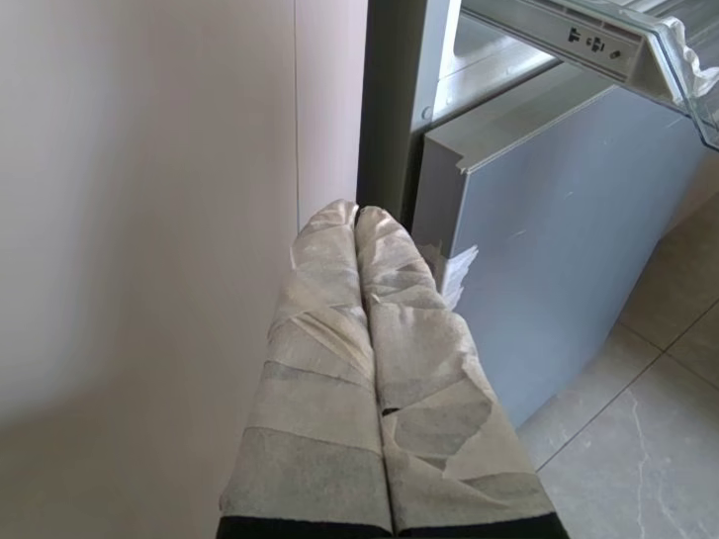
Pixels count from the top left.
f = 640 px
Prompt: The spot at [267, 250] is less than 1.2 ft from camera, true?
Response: Nope

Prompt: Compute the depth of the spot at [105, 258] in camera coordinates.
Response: About 1.4 ft

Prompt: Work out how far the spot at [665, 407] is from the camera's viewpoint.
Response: About 4.4 ft

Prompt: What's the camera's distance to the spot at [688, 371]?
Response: About 4.6 ft

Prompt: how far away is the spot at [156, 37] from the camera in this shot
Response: About 1.2 ft

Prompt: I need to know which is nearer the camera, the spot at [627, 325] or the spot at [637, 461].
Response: The spot at [637, 461]

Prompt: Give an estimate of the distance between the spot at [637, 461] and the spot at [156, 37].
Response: About 4.0 ft

